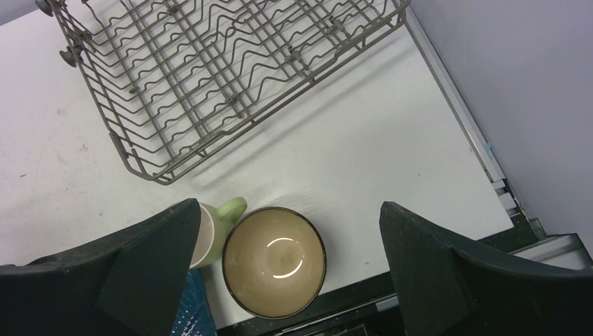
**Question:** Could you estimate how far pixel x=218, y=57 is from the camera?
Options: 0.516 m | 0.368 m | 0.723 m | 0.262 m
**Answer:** 0.516 m

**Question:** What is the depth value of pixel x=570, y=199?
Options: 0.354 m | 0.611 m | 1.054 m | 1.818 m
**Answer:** 0.354 m

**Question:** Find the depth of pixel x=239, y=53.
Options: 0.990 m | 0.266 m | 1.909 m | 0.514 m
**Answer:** 0.514 m

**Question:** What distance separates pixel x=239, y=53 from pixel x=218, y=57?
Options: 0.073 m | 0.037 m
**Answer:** 0.037 m

